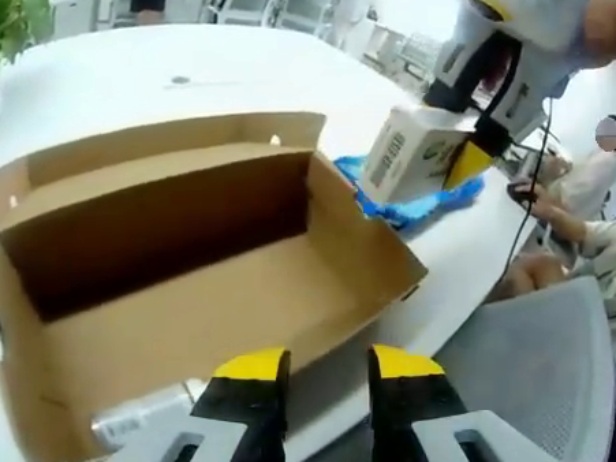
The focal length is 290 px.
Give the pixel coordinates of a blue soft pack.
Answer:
[410,204]

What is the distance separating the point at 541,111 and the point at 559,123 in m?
4.564

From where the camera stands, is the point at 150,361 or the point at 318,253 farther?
the point at 318,253

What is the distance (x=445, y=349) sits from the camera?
27.8 centimetres

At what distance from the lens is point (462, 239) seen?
392 mm

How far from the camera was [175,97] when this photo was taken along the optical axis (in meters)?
0.428

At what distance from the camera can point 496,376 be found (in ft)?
0.666

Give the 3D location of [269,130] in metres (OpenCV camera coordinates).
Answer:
(-0.047, -0.120, 0.330)

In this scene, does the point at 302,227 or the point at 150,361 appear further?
the point at 302,227

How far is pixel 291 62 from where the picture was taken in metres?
0.709

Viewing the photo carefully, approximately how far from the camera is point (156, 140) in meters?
0.297

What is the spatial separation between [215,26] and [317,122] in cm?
92.6

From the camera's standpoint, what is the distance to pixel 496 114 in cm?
14.7

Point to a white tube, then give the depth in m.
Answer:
(142, 416), 0.133 m

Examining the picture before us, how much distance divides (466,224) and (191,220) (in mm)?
409

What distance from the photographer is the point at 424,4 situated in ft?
11.270

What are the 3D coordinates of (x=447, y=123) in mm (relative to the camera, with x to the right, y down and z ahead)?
(85, -66, 153)

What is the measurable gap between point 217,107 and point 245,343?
0.386m

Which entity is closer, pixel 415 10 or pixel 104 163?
pixel 104 163

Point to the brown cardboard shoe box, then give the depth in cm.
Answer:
(171, 291), 22.5 cm
